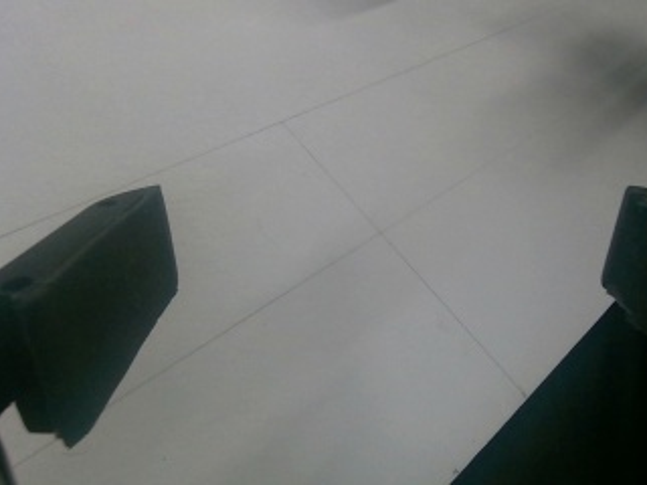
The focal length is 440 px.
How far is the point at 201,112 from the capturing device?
0.856ft

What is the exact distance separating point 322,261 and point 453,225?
0.263 feet

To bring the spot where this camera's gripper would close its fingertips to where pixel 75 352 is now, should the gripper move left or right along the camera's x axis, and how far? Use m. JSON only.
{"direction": "left", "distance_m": 0.048}

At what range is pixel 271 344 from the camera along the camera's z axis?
196 millimetres

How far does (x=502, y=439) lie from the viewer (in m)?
0.188

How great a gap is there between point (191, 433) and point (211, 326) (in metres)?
0.044

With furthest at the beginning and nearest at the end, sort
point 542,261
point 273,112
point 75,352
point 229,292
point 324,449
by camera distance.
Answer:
1. point 273,112
2. point 542,261
3. point 229,292
4. point 324,449
5. point 75,352

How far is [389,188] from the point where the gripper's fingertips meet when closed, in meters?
0.148

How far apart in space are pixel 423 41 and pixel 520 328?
0.228 meters

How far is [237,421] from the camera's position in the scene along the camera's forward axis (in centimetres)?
17.9

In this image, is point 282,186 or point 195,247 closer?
point 195,247

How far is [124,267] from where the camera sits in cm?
7.3

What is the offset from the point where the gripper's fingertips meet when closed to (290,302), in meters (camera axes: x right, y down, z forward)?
(-0.029, 0.032, 0.101)

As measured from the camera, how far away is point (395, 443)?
0.182 meters

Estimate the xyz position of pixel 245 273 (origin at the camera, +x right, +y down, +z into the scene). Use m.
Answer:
(-0.036, 0.015, 0.212)

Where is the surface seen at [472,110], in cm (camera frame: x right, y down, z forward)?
(10.3, -9.2, 29.6)

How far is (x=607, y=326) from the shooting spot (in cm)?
22.5

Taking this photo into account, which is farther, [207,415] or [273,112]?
[273,112]

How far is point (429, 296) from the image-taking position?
219mm

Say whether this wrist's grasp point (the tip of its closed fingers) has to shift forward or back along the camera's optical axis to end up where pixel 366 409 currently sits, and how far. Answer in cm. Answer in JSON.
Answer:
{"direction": "forward", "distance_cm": 8.0}

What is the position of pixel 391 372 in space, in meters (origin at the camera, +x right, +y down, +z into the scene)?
(0.031, 0.059, 0.197)

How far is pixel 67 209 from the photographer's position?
0.217 m

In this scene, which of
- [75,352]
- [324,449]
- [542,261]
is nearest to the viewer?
[75,352]

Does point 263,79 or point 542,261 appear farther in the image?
point 263,79

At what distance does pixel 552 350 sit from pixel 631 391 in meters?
0.045

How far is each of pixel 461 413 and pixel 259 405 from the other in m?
0.089

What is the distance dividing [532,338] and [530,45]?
0.260 m
